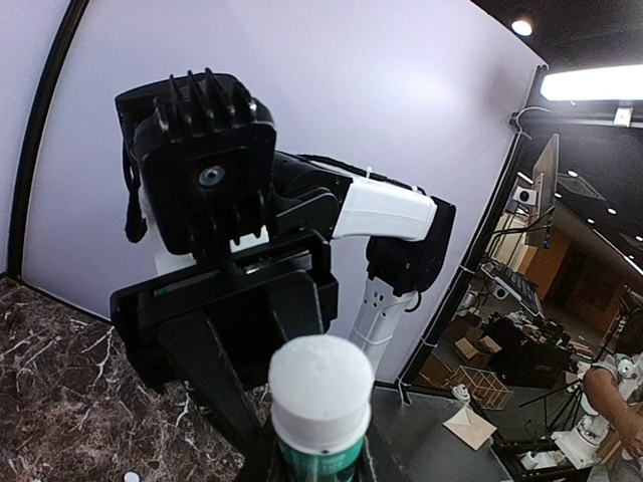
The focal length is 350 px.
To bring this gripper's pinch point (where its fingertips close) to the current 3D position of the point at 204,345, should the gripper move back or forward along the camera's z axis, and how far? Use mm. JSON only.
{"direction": "forward", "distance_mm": 22}

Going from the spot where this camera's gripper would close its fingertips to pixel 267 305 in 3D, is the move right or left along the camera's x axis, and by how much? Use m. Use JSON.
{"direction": "left", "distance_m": 0.020}

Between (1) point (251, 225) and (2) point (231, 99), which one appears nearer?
(2) point (231, 99)

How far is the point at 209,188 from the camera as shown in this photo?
0.090 meters

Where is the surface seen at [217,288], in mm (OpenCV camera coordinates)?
(-38, 18, 132)

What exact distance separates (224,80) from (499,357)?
148.01 inches

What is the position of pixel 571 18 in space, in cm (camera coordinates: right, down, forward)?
(178.9, -155.2, 156.2)

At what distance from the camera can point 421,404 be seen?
0.785 m

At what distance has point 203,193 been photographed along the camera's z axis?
91 mm

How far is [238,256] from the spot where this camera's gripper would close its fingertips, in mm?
83

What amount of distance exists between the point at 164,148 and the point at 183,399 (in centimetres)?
57.6

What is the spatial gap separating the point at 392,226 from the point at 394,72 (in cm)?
43.0

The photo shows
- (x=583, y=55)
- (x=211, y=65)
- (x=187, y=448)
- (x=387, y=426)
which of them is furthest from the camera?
(x=583, y=55)

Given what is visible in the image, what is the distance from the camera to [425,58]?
0.614 metres

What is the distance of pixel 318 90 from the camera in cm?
61.6

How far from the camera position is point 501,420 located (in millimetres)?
2291

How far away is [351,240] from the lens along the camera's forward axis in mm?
718

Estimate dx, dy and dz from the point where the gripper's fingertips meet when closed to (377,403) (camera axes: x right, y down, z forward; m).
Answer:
(0.146, 0.319, 0.642)

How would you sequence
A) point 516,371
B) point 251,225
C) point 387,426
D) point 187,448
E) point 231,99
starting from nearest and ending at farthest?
1. point 231,99
2. point 251,225
3. point 187,448
4. point 387,426
5. point 516,371

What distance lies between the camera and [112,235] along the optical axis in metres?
0.648

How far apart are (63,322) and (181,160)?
2.222 ft

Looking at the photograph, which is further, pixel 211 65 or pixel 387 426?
pixel 387 426

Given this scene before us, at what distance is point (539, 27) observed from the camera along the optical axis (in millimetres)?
1893

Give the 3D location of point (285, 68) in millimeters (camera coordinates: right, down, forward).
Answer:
(-52, -329, 597)

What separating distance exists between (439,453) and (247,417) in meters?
0.712

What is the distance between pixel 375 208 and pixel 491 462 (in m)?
0.261

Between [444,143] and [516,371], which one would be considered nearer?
[444,143]
